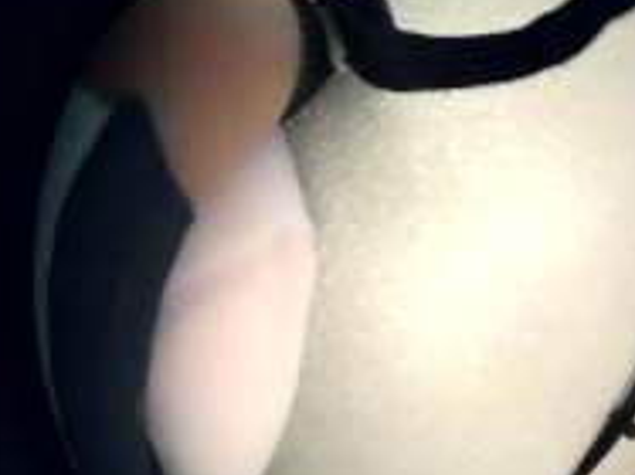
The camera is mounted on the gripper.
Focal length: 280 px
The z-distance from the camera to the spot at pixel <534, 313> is 2.9 inches.
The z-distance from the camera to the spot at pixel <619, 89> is 2.0 inches.
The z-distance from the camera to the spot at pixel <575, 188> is 2.5 inches.
